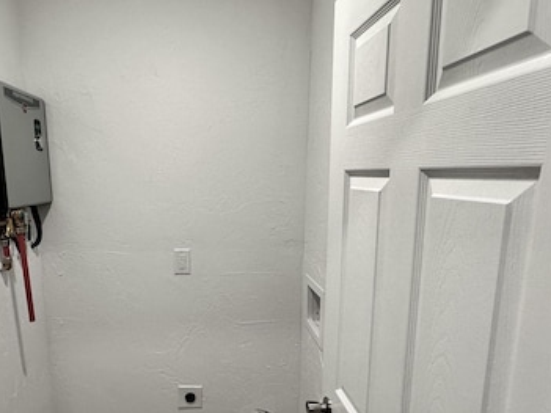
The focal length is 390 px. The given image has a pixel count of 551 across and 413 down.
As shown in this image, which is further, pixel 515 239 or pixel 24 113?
pixel 24 113

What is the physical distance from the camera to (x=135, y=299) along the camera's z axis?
1.61 m

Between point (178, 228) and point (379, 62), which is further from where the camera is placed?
point (178, 228)

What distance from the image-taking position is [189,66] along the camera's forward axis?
1.58 m

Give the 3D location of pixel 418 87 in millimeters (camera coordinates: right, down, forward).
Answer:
(202, -169, 638)

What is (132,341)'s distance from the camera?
1.62m

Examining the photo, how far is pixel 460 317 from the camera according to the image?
1.74 feet

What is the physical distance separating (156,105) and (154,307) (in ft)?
2.80

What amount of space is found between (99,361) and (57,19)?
1431mm

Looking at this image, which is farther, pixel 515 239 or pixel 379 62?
pixel 379 62

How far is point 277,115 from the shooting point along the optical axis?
167 centimetres

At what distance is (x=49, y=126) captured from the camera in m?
1.50

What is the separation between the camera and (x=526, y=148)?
1.45ft

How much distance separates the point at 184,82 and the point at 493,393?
146cm

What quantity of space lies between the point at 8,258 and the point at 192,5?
1180 millimetres

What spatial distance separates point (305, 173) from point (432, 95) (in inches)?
43.2

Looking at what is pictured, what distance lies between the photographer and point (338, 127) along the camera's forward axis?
98 cm

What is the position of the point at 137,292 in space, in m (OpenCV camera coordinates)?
(-0.62, 0.39, 1.61)

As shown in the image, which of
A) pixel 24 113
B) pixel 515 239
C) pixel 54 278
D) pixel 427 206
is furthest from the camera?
pixel 54 278

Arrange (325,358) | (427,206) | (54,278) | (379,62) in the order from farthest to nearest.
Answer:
(54,278) → (325,358) → (379,62) → (427,206)

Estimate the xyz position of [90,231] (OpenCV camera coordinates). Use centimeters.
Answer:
(-80, 11, 155)

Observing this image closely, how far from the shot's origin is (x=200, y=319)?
5.47 ft

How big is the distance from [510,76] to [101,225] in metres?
1.49
